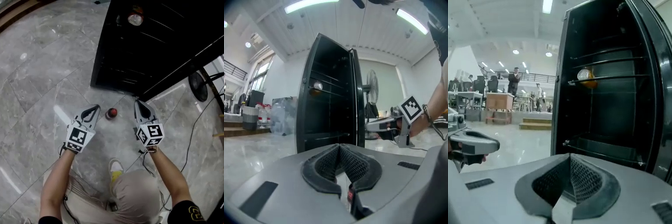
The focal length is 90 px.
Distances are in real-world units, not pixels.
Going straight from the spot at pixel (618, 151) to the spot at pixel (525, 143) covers 0.984 metres.
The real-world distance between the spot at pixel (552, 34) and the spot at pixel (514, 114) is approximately 2.752 metres.
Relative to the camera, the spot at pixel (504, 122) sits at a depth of 2.052 metres.
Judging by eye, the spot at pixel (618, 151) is 0.317 metres from the camera.
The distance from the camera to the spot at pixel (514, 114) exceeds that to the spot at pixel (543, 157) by 1.639 metres.
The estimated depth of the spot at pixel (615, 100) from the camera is 0.457 metres.
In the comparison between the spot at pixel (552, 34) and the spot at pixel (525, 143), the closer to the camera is the spot at pixel (525, 143).
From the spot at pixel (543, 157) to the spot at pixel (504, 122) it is 1.849 metres.
